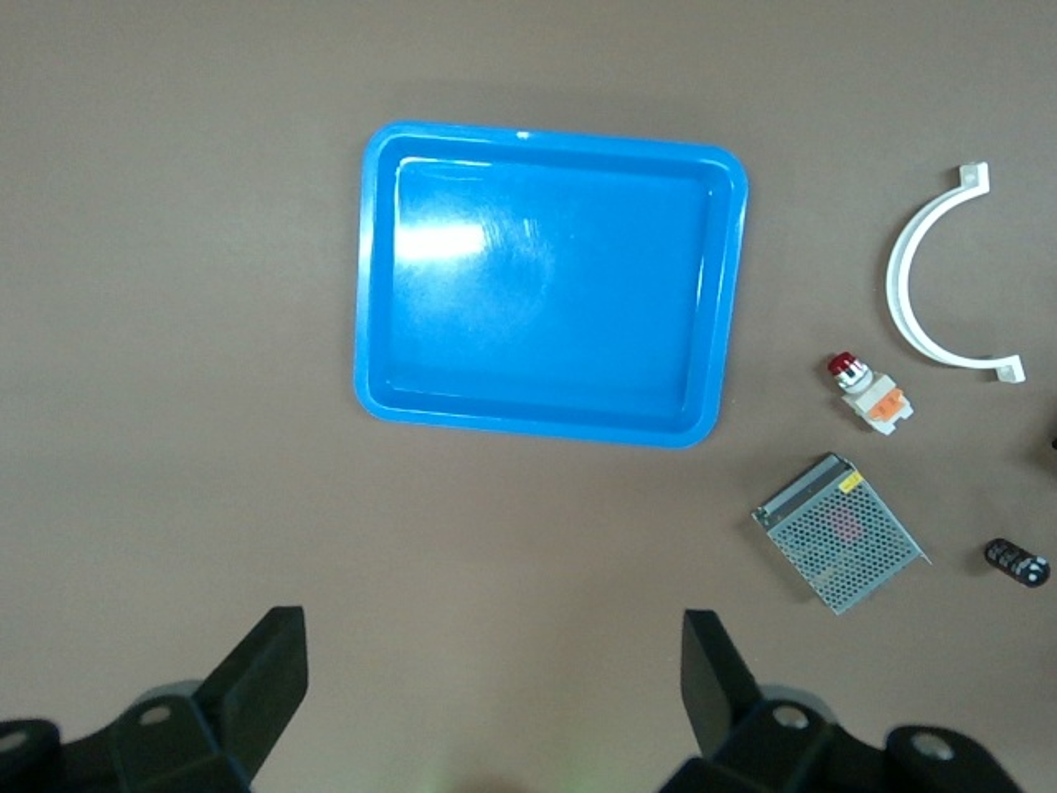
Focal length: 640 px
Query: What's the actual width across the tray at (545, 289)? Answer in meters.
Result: 0.330
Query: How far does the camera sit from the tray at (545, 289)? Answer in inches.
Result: 23.4
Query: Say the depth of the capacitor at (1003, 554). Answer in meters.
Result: 0.599
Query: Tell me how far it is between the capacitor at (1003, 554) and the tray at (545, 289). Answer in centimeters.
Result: 49.8
